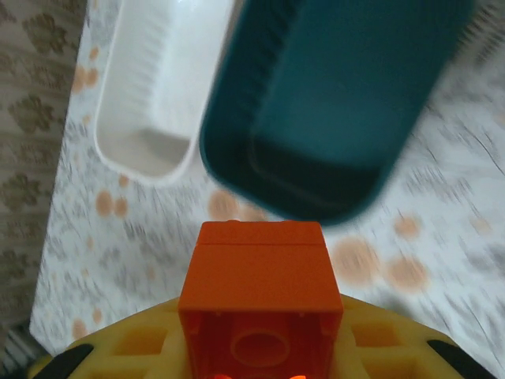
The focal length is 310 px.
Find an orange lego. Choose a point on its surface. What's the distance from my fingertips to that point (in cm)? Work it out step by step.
Where the fingertips would meet: at (258, 306), depth ~ 9.3 cm
Orange lego: at (262, 308), depth ~ 6.1 cm
Ahead = object depth - fingertip depth = 6.1 - 9.3 = -3.2 cm
Right of the fingertips ~ 0.0 cm
Down from the fingertips ~ -1.2 cm
Total distance = sqrt(ahead**2 + right**2 + down**2) = sqrt((-3.2)**2 + 0.0**2 + (-1.2)**2) = 3.4 cm
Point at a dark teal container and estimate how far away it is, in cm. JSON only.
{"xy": [325, 82], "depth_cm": 28.4}
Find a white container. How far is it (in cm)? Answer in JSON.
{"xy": [167, 45], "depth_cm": 38.9}
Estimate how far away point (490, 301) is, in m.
0.216
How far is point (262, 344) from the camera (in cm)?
7.1
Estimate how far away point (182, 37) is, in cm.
38.1
